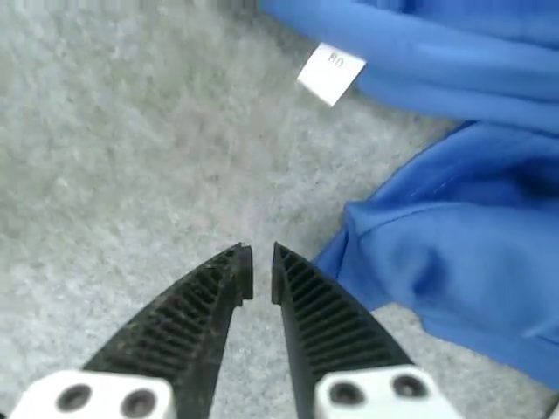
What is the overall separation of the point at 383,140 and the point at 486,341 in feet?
0.314

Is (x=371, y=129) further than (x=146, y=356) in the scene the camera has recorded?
Yes

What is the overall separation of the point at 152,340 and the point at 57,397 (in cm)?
2.2

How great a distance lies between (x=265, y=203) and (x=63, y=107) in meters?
0.074

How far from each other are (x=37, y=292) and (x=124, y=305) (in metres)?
0.035

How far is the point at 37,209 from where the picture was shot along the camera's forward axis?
145mm

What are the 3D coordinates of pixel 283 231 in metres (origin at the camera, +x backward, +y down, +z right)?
(-0.148, 0.010, 0.003)

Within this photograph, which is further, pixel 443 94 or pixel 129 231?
pixel 129 231

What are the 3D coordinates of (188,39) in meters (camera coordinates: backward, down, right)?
(-0.121, -0.050, -0.026)

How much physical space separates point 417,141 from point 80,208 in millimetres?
121

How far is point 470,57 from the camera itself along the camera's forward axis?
110 mm

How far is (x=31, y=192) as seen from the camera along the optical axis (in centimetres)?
14.3

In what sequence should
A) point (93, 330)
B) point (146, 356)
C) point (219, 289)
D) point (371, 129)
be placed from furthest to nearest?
point (93, 330)
point (371, 129)
point (219, 289)
point (146, 356)

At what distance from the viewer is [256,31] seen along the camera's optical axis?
4.71 inches

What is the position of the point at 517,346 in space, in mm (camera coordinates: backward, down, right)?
(-160, 58, 98)

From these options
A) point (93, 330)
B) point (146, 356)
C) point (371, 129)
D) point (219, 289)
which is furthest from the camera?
point (93, 330)

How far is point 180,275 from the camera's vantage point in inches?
6.13

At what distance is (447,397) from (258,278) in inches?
4.16

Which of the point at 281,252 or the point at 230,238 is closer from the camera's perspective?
the point at 281,252

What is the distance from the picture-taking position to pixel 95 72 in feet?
0.412

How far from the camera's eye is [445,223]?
0.387 feet

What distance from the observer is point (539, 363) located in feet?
0.536

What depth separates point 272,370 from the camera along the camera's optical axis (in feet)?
0.574
